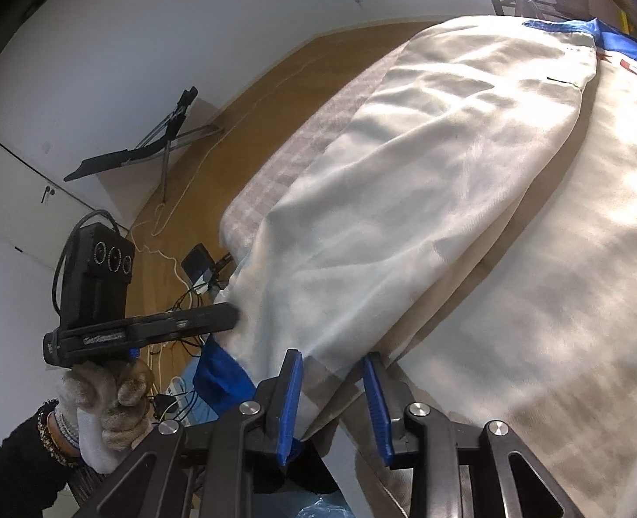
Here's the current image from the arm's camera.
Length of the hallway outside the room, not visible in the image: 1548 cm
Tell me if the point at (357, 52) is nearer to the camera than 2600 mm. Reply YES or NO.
YES.

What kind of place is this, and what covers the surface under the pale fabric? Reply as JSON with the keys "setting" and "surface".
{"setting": "indoor room with white walls and a wood-look floor", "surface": "light checked cloth"}

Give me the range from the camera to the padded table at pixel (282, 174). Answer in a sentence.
From the viewpoint of this photo, the padded table at pixel (282, 174) is 295 mm away.

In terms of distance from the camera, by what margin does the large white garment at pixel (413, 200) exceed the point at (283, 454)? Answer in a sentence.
The depth of the large white garment at pixel (413, 200) exceeds that of the point at (283, 454) by 79 mm.

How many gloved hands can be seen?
One gloved hand

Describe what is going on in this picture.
A large piece of pale fabric with blue parts at its ends is spread over a surface covered in checked cloth, with the dark jaws of a gripper in front of it. On the left, a gloved hand holds a black device. Behind it are a black folding stand, loose cables on a wood-look floor and white walls.

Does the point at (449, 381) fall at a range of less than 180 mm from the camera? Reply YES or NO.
YES.

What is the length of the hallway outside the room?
The hallway outside the room is 1548 cm long.

